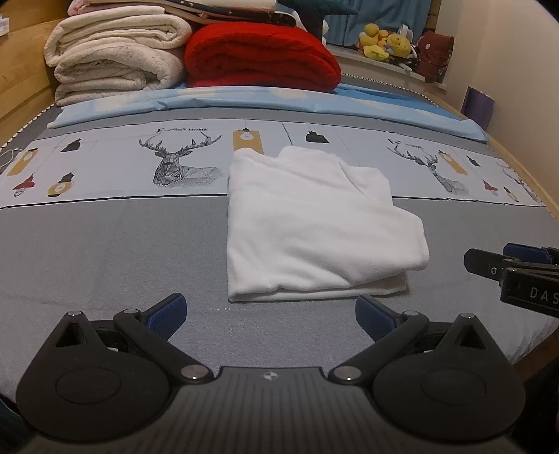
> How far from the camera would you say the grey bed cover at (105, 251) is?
30.1 centimeters
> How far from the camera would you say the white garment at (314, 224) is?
31.1 centimeters
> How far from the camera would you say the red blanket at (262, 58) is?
74.3 centimeters
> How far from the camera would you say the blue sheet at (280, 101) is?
72.3 centimeters
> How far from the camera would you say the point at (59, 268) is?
26.9 centimeters
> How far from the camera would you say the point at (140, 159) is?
46.0 centimeters
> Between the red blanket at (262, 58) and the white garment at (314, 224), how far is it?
73.4 centimeters
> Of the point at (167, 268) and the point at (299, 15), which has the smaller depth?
The point at (167, 268)
